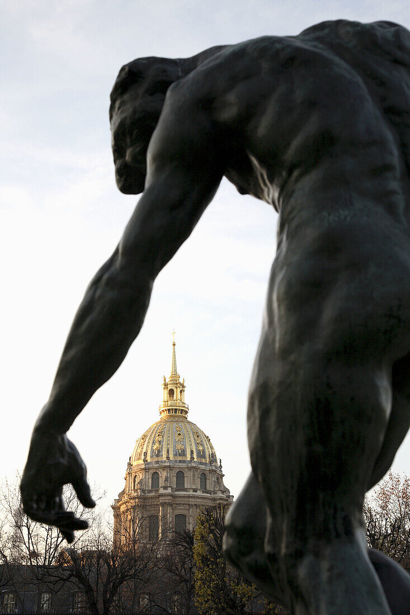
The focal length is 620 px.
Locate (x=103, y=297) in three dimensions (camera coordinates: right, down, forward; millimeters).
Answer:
(-193, -19, 1188)

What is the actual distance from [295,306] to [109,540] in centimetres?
4203

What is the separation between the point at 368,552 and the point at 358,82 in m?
0.84

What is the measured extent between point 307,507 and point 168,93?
893 mm

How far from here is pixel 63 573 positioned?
31703 mm

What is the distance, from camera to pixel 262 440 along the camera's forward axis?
3.19 ft

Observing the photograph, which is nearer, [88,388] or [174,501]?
[88,388]

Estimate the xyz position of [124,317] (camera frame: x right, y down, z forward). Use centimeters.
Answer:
(-15, 2, 118)

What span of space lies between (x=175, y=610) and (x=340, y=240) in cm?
4327

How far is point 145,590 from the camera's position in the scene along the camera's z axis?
43188mm

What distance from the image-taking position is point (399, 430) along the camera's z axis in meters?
1.14

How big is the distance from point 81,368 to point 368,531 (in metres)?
26.7

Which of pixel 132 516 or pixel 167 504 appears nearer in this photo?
pixel 132 516

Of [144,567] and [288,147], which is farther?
[144,567]

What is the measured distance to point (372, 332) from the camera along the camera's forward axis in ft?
3.00

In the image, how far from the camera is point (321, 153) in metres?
1.04

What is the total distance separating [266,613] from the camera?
22156 mm

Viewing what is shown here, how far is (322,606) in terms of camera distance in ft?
2.81

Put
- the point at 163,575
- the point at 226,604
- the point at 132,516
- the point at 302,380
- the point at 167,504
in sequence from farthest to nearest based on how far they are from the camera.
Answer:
the point at 167,504, the point at 132,516, the point at 163,575, the point at 226,604, the point at 302,380

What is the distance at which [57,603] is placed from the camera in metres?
36.4

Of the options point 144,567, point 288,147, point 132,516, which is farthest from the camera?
point 132,516

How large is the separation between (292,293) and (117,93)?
0.91 metres

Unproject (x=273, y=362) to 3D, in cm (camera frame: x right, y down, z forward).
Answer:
(11, 9, 97)
